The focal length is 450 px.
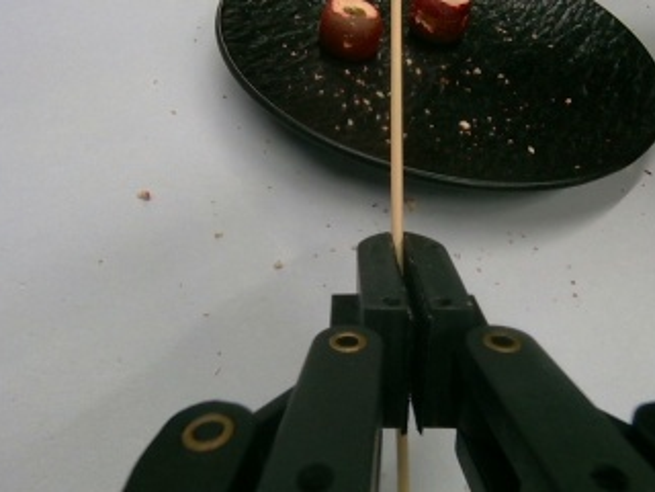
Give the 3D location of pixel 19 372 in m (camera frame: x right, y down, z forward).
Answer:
(-0.083, 0.034, 0.124)

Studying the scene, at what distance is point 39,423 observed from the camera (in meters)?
0.12

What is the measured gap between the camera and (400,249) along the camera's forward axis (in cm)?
9.8

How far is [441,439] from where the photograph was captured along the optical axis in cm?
11.1

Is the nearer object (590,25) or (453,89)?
(453,89)

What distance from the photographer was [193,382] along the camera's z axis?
4.93 inches

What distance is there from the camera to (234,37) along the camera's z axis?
0.19 m

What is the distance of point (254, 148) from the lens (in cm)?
18.2

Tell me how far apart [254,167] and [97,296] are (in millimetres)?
72

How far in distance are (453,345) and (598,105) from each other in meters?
0.18

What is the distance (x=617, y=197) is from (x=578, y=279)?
0.174 ft

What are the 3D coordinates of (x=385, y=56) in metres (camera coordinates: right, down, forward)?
(0.028, -0.092, 0.214)

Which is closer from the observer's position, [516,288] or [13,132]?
[516,288]

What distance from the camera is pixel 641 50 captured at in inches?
8.34

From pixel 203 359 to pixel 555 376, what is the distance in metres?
0.10

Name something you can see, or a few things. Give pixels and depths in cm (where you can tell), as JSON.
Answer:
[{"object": "black plate", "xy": [549, 113], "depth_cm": 19.3}, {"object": "thin wooden skewer", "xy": [398, 132]}]

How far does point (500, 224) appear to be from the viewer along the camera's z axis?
167mm

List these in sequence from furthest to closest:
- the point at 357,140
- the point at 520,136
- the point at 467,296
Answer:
the point at 520,136
the point at 357,140
the point at 467,296
